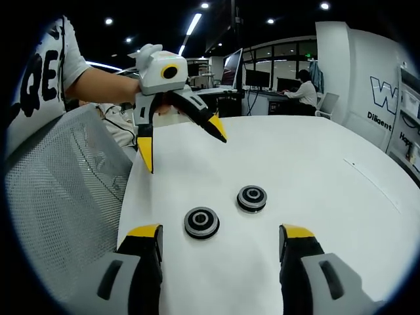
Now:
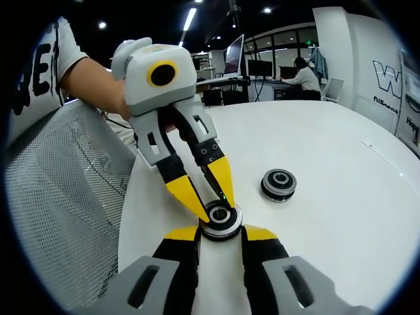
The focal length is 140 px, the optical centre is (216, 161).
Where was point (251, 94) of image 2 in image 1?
[245, 104]
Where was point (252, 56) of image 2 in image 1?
[251, 66]
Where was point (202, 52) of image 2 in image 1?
[202, 57]
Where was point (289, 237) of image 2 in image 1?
[255, 242]
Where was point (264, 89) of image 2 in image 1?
[258, 100]
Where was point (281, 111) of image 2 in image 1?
[270, 126]
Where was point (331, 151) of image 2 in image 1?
[310, 169]
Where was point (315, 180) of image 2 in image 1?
[288, 196]
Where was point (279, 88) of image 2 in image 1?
[275, 100]
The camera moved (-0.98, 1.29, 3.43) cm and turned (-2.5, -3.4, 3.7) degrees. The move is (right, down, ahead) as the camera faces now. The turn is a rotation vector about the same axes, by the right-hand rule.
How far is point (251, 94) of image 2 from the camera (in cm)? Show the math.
In image 1: (245, 104)
Lens distortion: too large to triangulate
Depth by eye ≈ 201.9 cm
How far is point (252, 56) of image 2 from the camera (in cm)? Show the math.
In image 1: (251, 66)
Lens distortion: too large to triangulate
Depth by eye ≈ 349.8 cm
